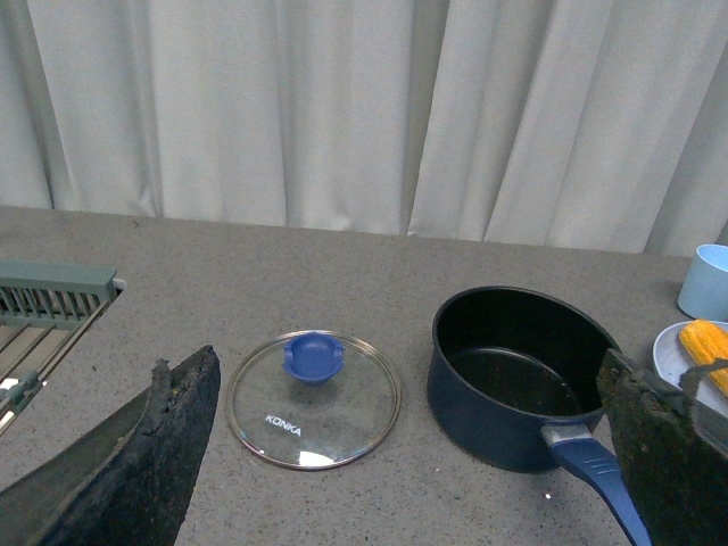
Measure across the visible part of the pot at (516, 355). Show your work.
Real size ≈ 15.3 cm
Edge pixels: (519, 471), (600, 326)
Size in pixels = √((600 − 519)² + (471 − 326)²) = 166 px
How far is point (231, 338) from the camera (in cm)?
51.2
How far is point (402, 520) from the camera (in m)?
0.35
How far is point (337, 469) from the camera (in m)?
0.38
